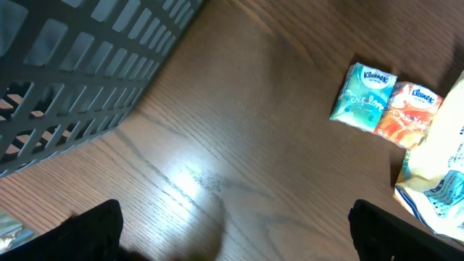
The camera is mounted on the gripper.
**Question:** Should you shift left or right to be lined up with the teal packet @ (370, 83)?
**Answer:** It's right for the teal packet @ (370, 83).

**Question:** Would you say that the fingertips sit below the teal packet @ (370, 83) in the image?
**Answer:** Yes.

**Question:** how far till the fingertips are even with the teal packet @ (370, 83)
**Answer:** 20.7 cm forward.

